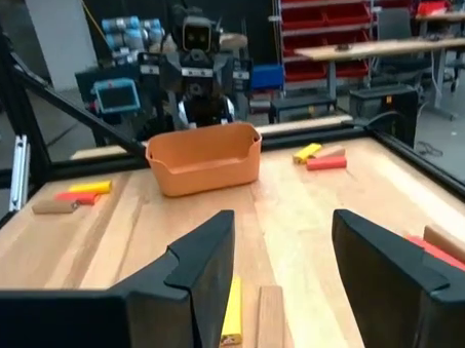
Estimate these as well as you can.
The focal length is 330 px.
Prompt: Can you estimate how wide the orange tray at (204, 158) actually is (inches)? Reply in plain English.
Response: From the image, the width of the orange tray at (204, 158) is estimated at 7.3in.

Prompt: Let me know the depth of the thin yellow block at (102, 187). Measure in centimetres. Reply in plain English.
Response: The z-distance from the camera to the thin yellow block at (102, 187) is 61.9cm.

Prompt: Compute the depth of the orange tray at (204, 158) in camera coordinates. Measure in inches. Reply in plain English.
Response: The z-distance from the camera to the orange tray at (204, 158) is 26.9in.

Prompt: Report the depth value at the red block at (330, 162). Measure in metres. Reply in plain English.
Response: The camera sees the red block at (330, 162) at a depth of 0.626m.

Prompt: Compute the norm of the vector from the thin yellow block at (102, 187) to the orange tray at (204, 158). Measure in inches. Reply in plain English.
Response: The orange tray at (204, 158) lies at a distance from the thin yellow block at (102, 187) of about 7.9in.

